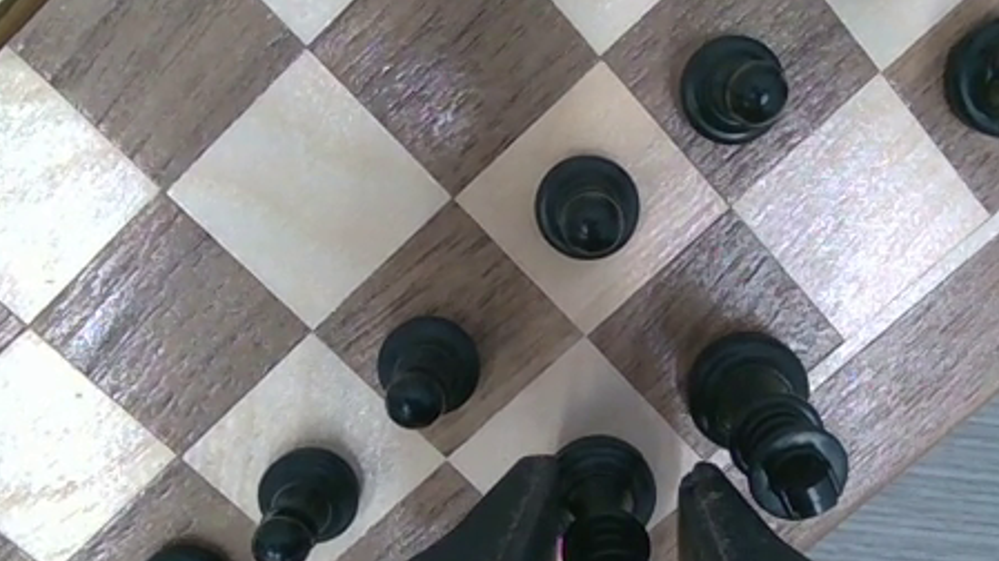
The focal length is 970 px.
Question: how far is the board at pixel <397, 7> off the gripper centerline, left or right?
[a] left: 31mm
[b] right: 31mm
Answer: [a]

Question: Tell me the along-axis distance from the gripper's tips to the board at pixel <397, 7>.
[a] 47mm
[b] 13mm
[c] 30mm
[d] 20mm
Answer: [a]

